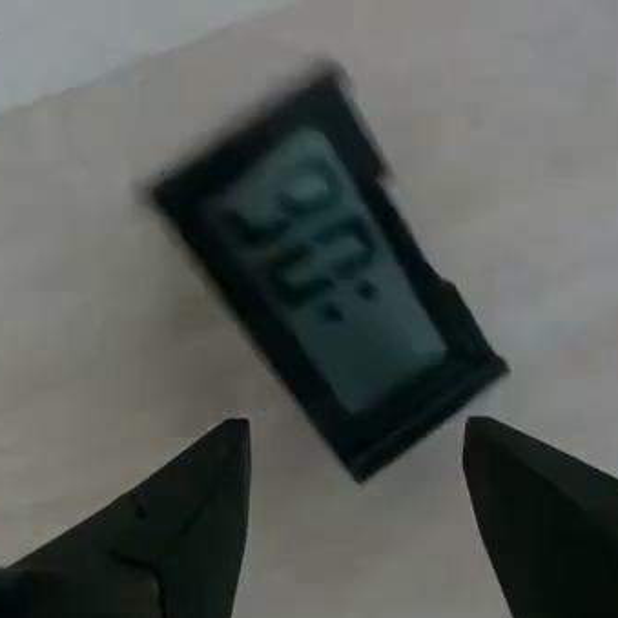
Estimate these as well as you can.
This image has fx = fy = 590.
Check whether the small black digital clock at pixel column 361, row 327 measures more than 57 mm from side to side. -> No.
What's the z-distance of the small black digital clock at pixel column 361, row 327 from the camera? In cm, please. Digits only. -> 10
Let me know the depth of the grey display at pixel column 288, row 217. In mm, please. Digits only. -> 89
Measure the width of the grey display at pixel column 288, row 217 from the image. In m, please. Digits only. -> 0.02
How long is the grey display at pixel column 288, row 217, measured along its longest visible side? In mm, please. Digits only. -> 43
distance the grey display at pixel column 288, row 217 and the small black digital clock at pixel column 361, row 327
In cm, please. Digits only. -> 2
